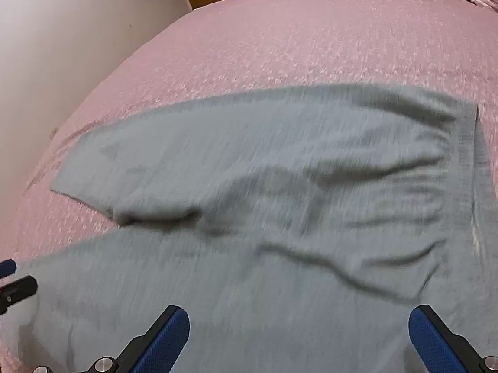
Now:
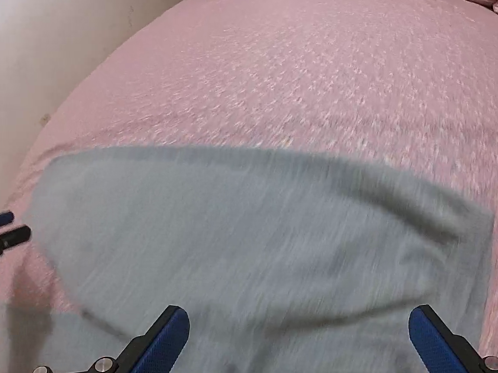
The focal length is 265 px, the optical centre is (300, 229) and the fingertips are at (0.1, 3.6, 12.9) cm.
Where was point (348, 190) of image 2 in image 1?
[365, 101]
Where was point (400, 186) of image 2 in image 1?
[403, 94]
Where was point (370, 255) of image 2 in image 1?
[388, 138]
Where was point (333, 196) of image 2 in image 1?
[355, 106]
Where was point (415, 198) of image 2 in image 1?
[416, 99]
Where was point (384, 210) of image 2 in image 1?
[395, 110]
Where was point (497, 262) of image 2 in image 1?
[490, 142]
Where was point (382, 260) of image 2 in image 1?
[399, 140]
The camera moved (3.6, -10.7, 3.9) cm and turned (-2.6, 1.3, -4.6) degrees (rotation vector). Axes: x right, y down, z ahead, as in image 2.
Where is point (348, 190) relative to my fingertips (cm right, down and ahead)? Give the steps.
In image 1: (365, 101)
Lens distortion: too large to triangulate
Estimated depth ~ 20.2 cm
Right of the camera = (x - centre x) * depth / focal length = (348 - 300) * 20.2 / 265 = 3.7 cm
Down from the camera = (y - centre y) * depth / focal length = (190 - 229) * 20.2 / 265 = -3.0 cm
Offset = (right, down, depth) - fingertips = (3.7, -3.0, 20.2) - (0.1, 3.6, 12.9) = (3.6, -6.6, 7.3) cm
Is that point where the fingertips would close? no
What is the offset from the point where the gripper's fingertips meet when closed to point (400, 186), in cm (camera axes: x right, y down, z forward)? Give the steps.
In image 1: (403, 94)
Lens distortion: too large to triangulate
Estimated depth ~ 18.4 cm
Right of the camera ~ 7.4 cm
Down from the camera ~ -3.2 cm
Offset = (right, down, depth) - fingertips = (7.4, -3.2, 18.4) - (0.1, 3.6, 12.9) = (7.3, -6.8, 5.5) cm
Is that point where the fingertips would close? no
